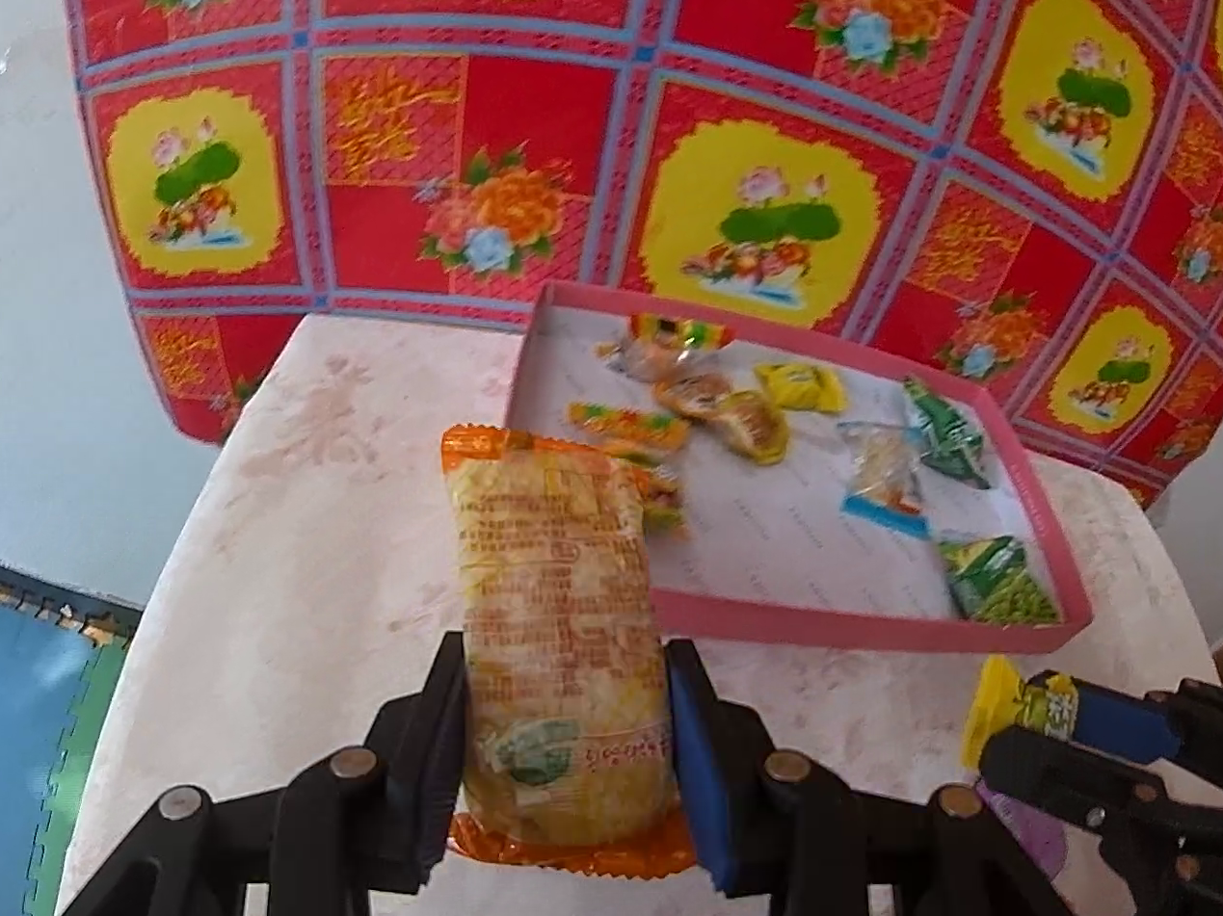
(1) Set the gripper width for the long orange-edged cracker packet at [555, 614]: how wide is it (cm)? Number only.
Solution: 3.7
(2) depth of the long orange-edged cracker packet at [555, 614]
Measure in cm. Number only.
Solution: 11.1
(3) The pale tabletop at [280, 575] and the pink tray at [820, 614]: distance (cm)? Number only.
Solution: 18.4
